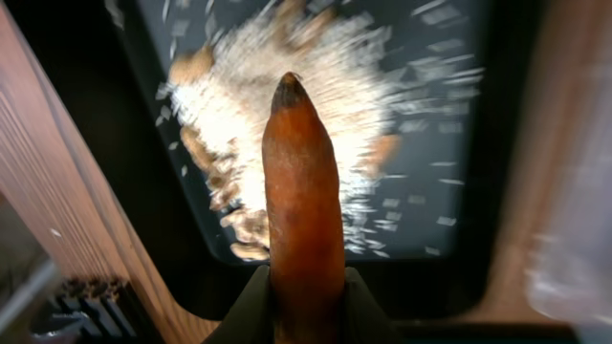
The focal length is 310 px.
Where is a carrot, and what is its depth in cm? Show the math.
Location: (300, 170)
Opposite edges: (268, 210), (338, 206)
Apparent size = √((338 - 268)² + (210 - 206)²) = 70 px
Actual size ≈ 1.7 cm
Depth = focal length · actual size / apparent size = 310 · 1.7 / 70 = 7.5 cm
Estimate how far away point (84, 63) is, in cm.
14.3
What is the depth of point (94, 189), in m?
0.21
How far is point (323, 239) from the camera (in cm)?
7.5
